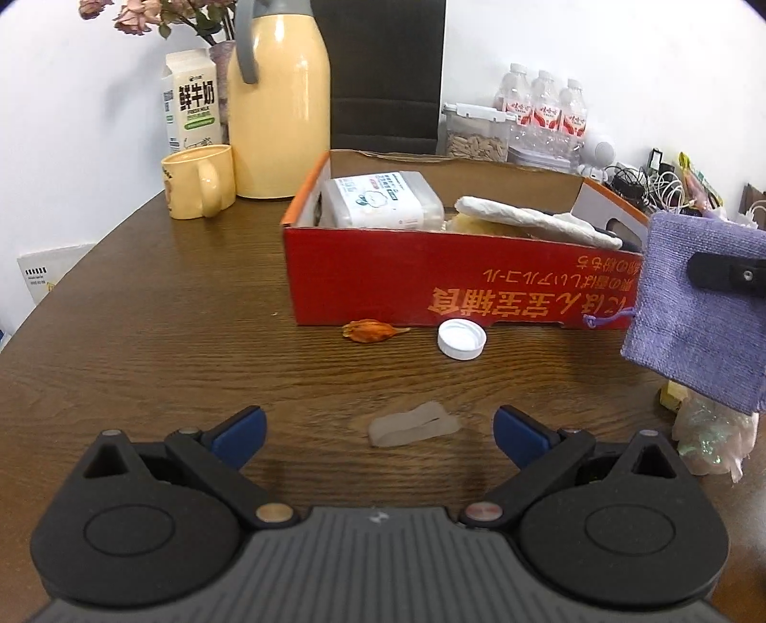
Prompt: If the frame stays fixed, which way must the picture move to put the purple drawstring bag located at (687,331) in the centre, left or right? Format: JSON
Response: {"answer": "left"}

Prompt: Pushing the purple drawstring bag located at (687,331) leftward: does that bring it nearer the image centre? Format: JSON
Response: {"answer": "yes"}

